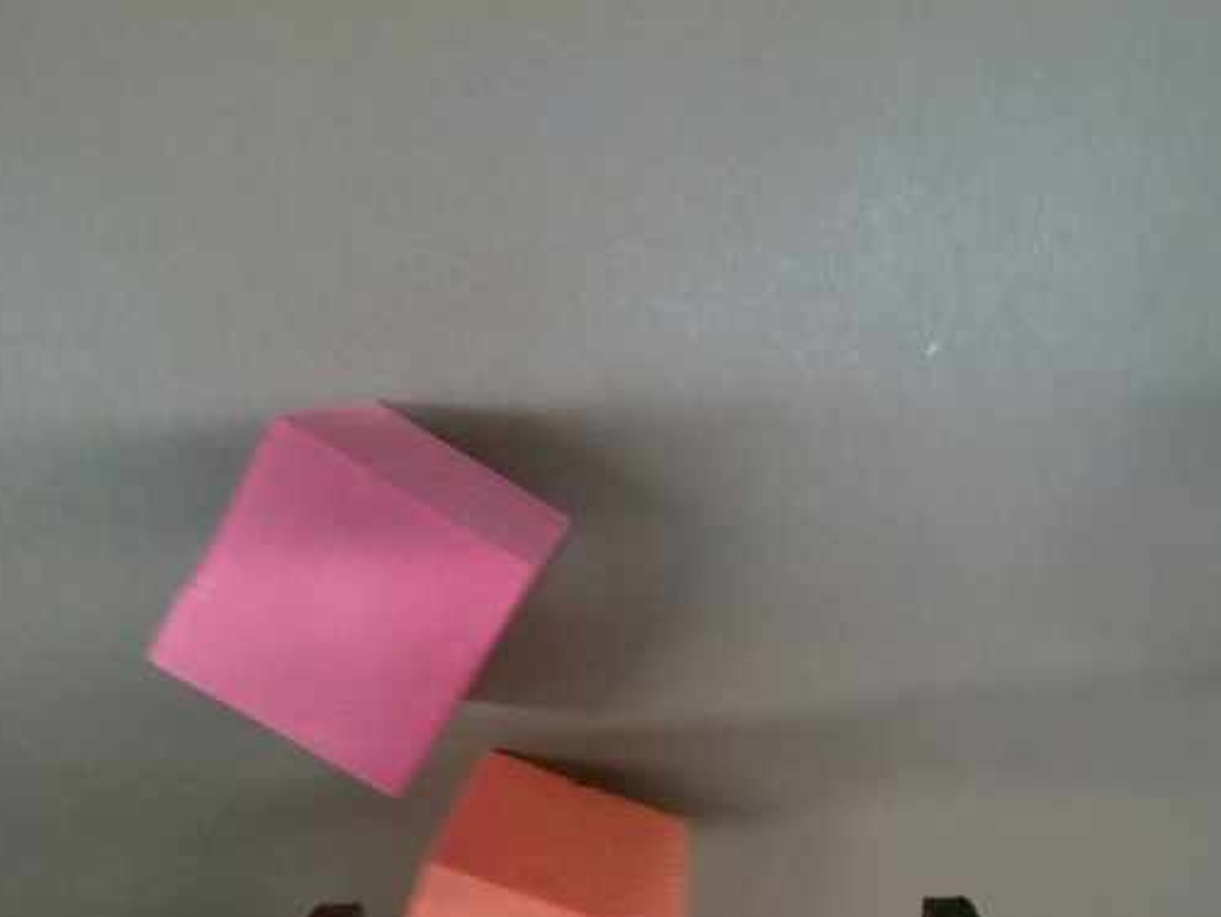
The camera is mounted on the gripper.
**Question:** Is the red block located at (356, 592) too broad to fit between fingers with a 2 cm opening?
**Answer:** Yes

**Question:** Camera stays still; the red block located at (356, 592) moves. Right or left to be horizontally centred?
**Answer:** Right

